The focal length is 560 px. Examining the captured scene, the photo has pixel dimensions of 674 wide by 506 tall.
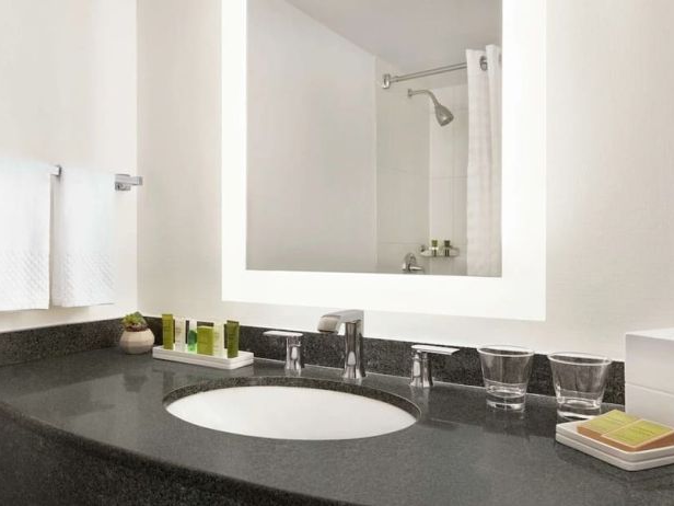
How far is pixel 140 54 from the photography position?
171 cm

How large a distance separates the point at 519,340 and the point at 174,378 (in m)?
0.74

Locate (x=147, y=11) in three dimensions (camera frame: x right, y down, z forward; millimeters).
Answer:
(-588, -747, 1703)

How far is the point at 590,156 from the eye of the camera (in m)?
1.06

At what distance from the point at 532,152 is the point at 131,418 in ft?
2.96

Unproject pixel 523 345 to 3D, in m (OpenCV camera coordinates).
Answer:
(0.37, 0.18, 1.13)

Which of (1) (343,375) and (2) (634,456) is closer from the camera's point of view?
(2) (634,456)

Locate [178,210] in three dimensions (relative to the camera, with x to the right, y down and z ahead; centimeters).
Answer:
(-47, -12, 163)

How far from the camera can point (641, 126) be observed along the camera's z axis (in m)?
1.01

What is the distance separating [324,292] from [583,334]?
23.4 inches

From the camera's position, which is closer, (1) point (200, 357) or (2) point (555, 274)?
(2) point (555, 274)

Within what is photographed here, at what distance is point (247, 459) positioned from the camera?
29.4 inches

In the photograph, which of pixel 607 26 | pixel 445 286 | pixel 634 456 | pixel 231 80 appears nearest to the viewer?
pixel 634 456

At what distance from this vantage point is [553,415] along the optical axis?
0.98m

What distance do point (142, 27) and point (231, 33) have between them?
36cm

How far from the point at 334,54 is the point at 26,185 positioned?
0.83 m

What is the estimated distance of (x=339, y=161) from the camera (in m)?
1.44

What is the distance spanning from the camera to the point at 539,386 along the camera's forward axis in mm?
1102

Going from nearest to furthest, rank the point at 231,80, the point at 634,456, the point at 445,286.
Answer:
the point at 634,456 < the point at 445,286 < the point at 231,80

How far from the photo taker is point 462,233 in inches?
48.6

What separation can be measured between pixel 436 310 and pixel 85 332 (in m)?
0.97

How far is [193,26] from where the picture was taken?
1.61m

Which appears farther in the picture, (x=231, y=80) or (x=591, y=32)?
(x=231, y=80)
